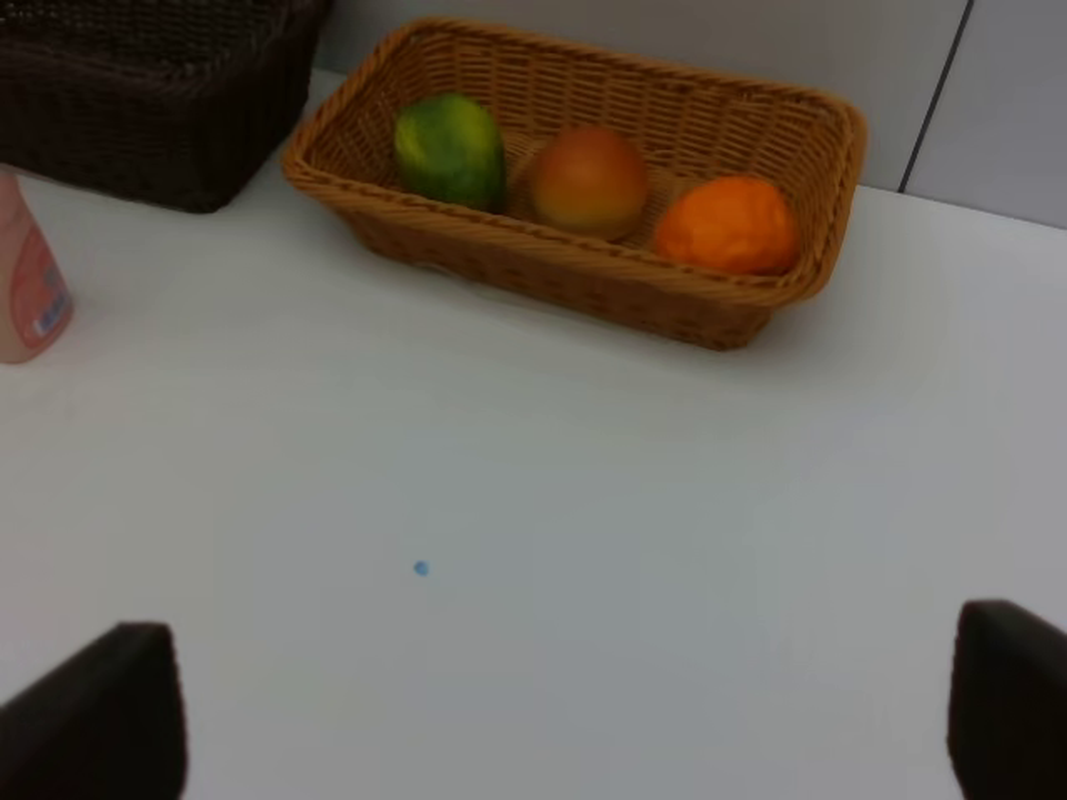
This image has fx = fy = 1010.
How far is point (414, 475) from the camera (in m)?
0.469
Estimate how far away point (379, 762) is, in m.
0.379
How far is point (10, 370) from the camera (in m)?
0.495
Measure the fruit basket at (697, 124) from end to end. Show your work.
Actual size: about 28.1 cm
Opposite edges: (320, 108), (842, 239)
Apparent size = sqrt((842 - 320)^2 + (239 - 108)^2) = 538 px
